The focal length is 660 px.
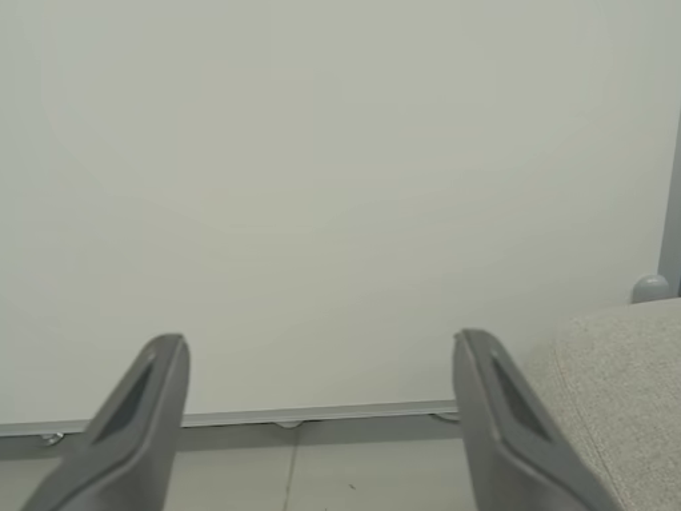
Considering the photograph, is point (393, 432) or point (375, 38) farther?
point (393, 432)

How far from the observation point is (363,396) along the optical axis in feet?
2.826

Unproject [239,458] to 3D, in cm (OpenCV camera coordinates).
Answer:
(-13.8, 27.4, 88.8)

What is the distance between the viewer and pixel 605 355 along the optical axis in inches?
17.94

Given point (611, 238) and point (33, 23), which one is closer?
point (33, 23)

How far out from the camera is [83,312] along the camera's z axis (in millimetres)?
804

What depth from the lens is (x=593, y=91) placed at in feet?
2.272

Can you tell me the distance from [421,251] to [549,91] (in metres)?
0.222

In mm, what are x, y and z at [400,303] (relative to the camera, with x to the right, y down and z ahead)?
(71, 59, 802)

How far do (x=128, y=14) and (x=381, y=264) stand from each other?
0.388m

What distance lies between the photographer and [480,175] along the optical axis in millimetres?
731

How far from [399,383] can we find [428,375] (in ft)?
0.127

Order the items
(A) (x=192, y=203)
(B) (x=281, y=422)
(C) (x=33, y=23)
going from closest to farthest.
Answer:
(C) (x=33, y=23), (A) (x=192, y=203), (B) (x=281, y=422)

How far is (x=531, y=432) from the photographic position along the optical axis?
9.0cm

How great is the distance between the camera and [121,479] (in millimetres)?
80

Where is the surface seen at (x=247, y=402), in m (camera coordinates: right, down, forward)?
(-0.124, 0.193, 0.866)

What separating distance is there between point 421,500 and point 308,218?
0.360 meters

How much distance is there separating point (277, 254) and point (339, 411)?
0.240 m

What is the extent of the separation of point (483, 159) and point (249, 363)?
1.255 ft

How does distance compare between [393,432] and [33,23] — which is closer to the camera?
[33,23]

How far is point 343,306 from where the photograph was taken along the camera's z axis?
803 mm

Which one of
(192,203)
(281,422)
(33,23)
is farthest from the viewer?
(281,422)

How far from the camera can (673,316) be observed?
1.578 ft
